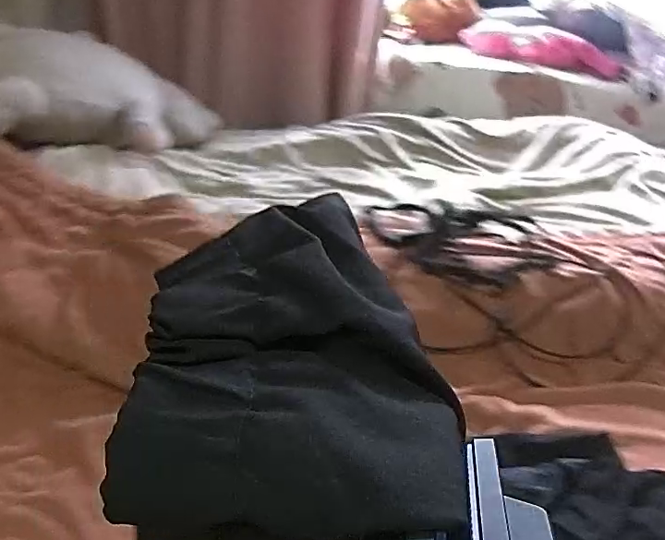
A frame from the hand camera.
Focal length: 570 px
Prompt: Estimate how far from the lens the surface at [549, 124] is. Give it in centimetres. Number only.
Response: 112.7

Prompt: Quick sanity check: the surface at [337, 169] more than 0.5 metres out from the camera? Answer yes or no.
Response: yes

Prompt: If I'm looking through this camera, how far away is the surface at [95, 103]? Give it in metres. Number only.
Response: 0.822

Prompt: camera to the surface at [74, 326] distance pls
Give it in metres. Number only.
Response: 0.609

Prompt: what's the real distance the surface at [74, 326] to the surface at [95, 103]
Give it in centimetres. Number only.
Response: 39.3

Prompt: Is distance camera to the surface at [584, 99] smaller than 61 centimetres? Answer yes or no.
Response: no

